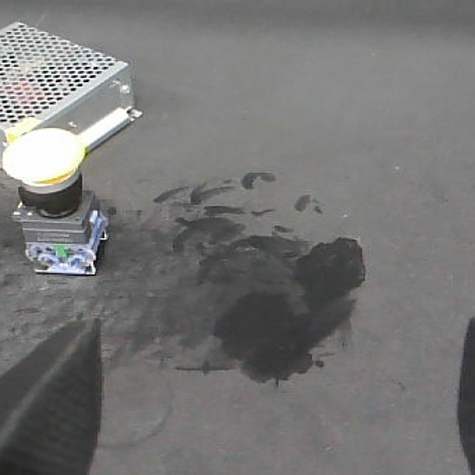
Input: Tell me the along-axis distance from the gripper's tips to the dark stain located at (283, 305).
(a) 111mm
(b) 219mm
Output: b
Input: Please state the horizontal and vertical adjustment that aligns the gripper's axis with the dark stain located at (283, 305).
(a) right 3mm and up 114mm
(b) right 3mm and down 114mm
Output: b
